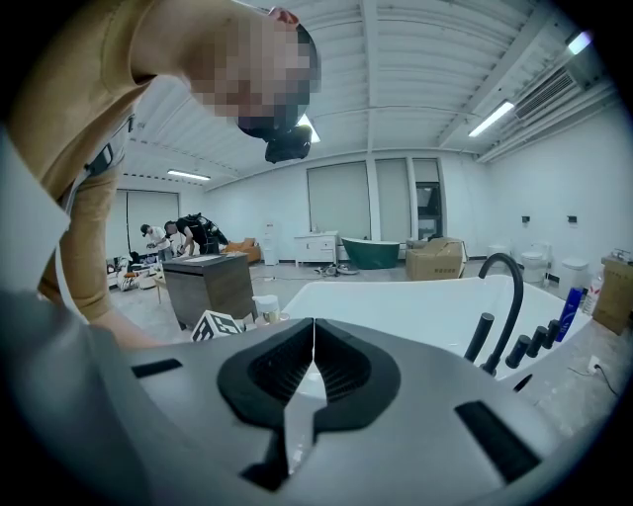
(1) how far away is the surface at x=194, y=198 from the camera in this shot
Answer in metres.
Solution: 4.072 metres
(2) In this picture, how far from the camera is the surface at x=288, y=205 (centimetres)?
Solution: 386.4 centimetres
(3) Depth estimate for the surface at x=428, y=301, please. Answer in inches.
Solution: 30.6 inches
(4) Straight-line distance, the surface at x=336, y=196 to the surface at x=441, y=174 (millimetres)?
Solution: 2643 millimetres
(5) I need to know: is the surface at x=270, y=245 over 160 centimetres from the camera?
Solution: yes
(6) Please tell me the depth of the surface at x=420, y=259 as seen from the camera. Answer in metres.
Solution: 1.959 metres
